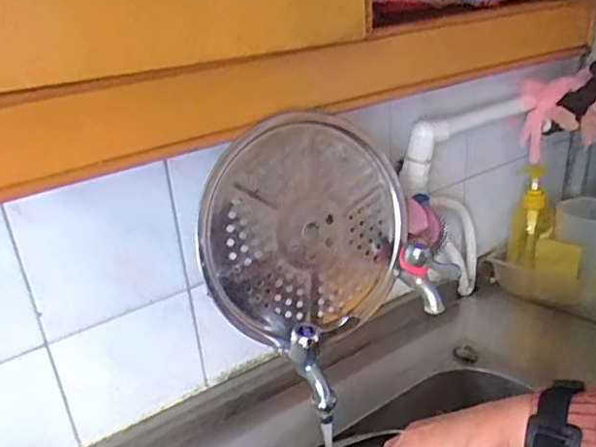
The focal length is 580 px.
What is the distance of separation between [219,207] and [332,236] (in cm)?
12.1

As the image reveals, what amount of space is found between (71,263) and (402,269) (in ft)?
1.060

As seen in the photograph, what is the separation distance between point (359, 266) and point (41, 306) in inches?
12.10

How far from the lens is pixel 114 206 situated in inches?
21.43

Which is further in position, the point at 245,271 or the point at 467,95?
the point at 467,95

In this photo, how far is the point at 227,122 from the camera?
0.522 metres

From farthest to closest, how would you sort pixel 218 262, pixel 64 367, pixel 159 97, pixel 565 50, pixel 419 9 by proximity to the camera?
pixel 565 50
pixel 419 9
pixel 64 367
pixel 218 262
pixel 159 97

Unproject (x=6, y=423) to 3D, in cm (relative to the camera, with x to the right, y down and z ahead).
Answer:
(-28.1, 19.2, 55.3)

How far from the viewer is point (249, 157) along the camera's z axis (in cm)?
52.3

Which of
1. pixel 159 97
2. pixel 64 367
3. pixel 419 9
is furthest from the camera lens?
pixel 419 9

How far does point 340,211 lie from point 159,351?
0.842ft

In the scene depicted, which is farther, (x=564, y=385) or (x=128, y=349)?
(x=128, y=349)

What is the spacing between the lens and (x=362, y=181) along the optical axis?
58.1 cm

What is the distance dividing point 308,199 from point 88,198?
20.3cm

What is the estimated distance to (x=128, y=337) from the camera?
0.605 meters

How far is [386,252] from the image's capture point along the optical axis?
0.605m

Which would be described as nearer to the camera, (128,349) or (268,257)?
(268,257)

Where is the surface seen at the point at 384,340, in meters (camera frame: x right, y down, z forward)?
(0.117, 0.159, 0.777)

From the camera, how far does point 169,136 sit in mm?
489

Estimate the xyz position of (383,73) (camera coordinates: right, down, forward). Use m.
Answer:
(0.120, -0.211, 0.811)

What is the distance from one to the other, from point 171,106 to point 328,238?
7.72 inches

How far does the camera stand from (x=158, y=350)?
0.634 m

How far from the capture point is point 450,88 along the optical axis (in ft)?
2.212
